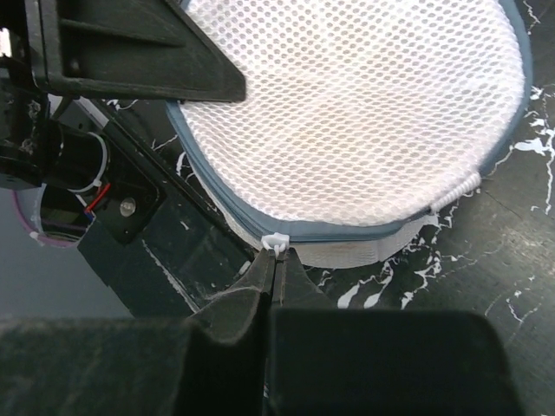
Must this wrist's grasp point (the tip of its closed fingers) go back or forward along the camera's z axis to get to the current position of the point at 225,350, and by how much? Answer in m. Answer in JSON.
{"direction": "back", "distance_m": 0.105}

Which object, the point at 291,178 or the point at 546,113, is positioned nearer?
the point at 291,178

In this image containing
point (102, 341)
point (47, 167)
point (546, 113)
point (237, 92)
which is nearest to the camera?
point (102, 341)

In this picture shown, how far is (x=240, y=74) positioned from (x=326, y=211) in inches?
3.07

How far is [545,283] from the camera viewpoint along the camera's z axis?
0.231 meters

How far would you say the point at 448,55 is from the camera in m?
0.153

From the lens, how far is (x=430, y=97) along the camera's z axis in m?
0.154

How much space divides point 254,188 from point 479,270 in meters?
0.183

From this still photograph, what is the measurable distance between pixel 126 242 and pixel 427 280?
285mm

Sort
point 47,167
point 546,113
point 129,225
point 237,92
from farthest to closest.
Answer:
point 129,225 → point 47,167 → point 546,113 → point 237,92

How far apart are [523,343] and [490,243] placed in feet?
0.219

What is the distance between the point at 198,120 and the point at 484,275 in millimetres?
210

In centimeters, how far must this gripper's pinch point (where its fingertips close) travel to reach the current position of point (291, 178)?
3.2

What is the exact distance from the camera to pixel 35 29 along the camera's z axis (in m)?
0.144

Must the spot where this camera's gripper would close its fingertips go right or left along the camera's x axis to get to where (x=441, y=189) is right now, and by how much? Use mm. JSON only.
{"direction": "right", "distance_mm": 64}

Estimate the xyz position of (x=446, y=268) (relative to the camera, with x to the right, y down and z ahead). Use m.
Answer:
(0.119, 0.042, 0.257)

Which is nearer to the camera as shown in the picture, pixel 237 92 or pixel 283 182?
pixel 283 182

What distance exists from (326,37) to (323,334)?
161 mm

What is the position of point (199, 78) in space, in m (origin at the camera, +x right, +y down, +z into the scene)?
(-0.035, -0.058, 0.172)

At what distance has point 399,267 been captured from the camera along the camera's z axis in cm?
27.1

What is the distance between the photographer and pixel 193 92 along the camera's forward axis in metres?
0.171

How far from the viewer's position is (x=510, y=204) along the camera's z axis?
0.810 ft

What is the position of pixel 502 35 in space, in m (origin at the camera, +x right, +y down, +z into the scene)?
(0.091, -0.070, 0.147)

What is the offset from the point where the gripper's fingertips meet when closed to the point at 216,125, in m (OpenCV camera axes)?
(-0.027, -0.056, 0.020)

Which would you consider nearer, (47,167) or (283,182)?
(283,182)

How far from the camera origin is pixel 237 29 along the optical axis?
17.5 cm

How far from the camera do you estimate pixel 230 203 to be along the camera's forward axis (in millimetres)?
153
